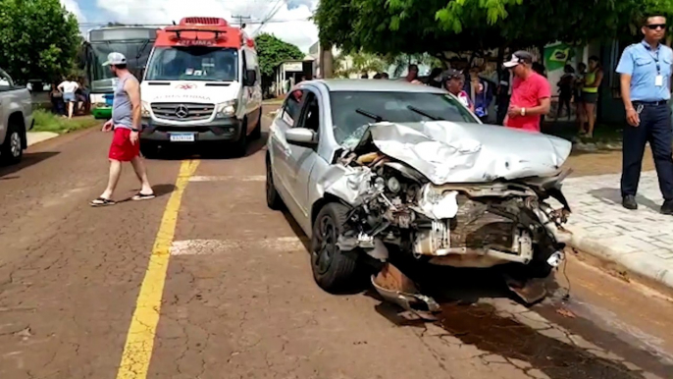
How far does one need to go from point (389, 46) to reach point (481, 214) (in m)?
9.29

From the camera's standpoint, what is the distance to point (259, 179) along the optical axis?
10516 mm

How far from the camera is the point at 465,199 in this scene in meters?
4.55

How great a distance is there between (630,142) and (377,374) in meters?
4.80

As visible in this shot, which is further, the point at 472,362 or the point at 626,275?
the point at 626,275

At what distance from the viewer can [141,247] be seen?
6477 mm

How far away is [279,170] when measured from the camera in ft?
24.0

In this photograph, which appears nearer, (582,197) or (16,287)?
(16,287)

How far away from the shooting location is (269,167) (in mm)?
8125

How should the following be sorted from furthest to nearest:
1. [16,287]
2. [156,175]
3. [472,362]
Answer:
1. [156,175]
2. [16,287]
3. [472,362]

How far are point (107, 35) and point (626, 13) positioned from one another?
1640 centimetres

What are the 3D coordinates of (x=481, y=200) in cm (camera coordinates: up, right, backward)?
(-8, 98, -459)

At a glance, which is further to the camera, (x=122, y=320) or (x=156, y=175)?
(x=156, y=175)

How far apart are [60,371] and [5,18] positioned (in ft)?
95.9

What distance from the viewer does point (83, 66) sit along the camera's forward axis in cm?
2291

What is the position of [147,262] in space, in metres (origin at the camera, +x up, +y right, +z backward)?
(-0.65, -1.67, -5.99)

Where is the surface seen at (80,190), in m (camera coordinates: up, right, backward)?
(-0.02, -3.59, -9.50)

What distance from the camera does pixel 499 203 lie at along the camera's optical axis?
15.2 ft

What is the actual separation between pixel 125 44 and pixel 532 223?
63.7 feet

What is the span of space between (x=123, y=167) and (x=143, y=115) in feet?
3.91

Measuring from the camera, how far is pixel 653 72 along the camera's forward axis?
7.00 metres

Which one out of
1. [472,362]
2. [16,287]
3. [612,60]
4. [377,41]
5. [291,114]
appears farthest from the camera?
[612,60]

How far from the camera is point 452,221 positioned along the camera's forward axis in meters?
4.50
